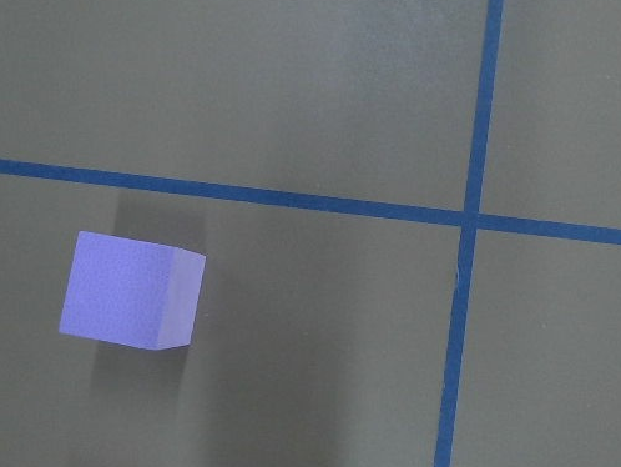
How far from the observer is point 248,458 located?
0.375 meters

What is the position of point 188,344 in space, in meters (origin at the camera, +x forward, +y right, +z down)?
(0.385, -0.082, 0.074)

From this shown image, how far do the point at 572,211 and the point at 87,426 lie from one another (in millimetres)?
353

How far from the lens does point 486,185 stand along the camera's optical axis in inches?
14.93

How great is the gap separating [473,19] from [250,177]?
18.6cm

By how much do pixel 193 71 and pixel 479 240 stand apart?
22.8cm

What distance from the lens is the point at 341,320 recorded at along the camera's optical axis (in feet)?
1.245

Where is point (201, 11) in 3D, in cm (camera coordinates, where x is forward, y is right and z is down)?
(41.3, -7.7, -15.7)

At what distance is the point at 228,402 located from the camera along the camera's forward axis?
14.99 inches

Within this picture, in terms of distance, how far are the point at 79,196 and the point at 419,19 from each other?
0.266 meters

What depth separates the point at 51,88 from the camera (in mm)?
418

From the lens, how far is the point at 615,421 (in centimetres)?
35.5

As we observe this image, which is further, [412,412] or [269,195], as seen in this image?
[269,195]

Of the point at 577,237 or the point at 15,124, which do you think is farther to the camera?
the point at 15,124

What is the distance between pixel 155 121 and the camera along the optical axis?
40.7cm

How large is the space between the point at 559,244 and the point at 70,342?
1.097 ft

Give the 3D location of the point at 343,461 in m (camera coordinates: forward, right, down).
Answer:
(0.369, 0.021, 0.148)

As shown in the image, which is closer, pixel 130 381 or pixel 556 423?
pixel 556 423

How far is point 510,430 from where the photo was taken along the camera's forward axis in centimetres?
36.1

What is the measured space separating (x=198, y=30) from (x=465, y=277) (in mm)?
252

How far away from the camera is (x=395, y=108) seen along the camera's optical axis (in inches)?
15.40
